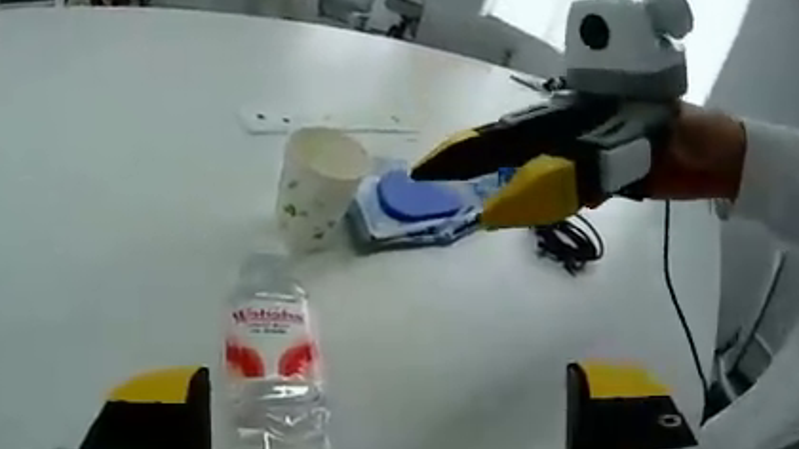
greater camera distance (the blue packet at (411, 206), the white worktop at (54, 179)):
the blue packet
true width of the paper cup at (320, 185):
5.7 cm
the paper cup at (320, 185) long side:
10.4 cm
